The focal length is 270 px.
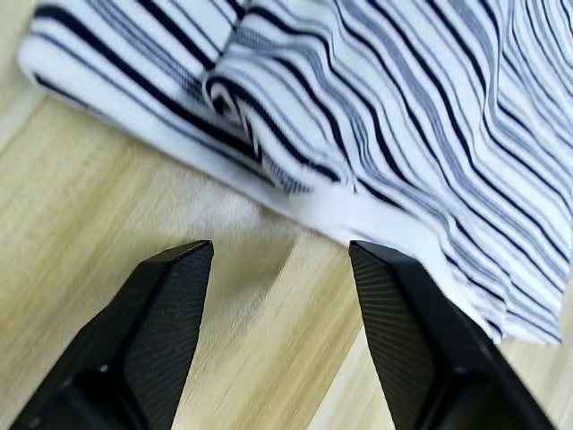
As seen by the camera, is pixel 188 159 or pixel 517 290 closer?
pixel 188 159

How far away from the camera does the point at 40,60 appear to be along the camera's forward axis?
0.064 m

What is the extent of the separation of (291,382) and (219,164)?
9.9cm

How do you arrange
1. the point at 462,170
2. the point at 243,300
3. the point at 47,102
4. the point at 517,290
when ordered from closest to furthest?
the point at 47,102
the point at 243,300
the point at 462,170
the point at 517,290

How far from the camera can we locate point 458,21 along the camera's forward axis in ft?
0.398

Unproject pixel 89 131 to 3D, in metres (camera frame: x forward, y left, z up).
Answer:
(0.074, 0.053, 0.027)

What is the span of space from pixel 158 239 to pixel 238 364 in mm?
59

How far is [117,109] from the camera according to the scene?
2.95 inches

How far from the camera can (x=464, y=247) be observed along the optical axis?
0.151 meters

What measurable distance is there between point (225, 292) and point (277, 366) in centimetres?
4.3

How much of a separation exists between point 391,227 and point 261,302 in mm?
70

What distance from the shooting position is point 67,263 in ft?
0.250

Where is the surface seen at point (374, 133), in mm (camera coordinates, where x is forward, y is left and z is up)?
(112, -37, 40)

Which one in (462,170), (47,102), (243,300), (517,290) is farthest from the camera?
(517,290)

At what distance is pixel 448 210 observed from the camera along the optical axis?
142 millimetres

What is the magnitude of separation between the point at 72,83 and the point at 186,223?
0.046m

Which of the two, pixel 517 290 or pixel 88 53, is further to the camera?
pixel 517 290

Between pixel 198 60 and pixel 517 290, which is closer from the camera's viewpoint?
pixel 198 60

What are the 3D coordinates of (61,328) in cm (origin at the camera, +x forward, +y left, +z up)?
(7.7, 6.4, -2.8)

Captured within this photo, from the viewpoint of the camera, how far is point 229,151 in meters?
0.092

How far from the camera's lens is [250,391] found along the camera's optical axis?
113mm

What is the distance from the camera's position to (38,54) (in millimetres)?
64

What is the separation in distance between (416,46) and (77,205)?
0.139 metres
